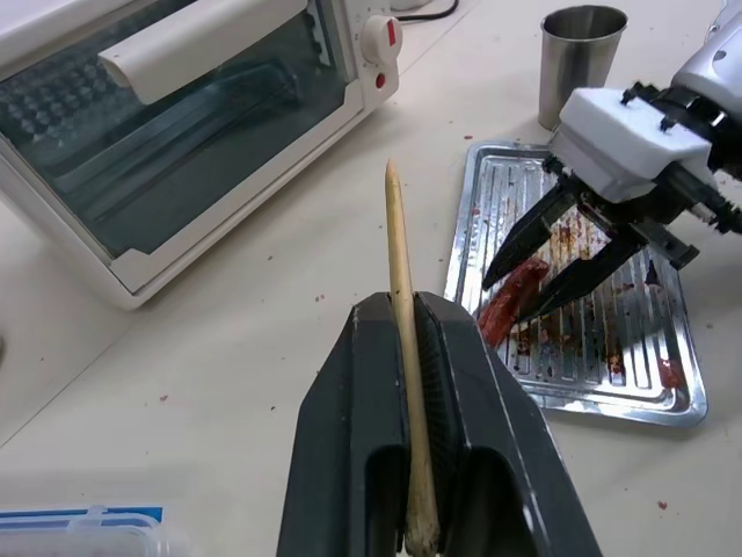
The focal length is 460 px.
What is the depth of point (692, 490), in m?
0.194
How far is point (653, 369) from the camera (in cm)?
23.5
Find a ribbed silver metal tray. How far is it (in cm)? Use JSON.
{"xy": [588, 359], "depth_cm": 24.7}
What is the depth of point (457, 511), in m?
0.063
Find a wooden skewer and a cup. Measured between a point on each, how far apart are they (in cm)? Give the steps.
Wooden skewer: pixel (421, 536), depth ≈ 6.4 cm
Cup: pixel (594, 46), depth ≈ 33.7 cm
Difference in the image plane ≈ 27.0 cm
Depth difference = 33.7 − 6.4 = 27.3 cm
Straight-line distance = √(difference in the image plane² + depth difference²) = √(27.0² + 27.3²) = 38.4 cm
